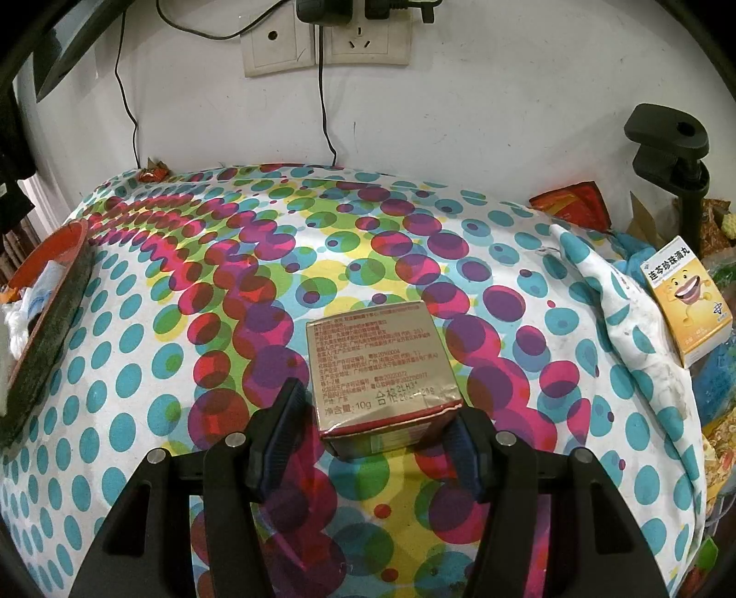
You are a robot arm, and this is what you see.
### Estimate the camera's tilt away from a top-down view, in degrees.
about 40 degrees

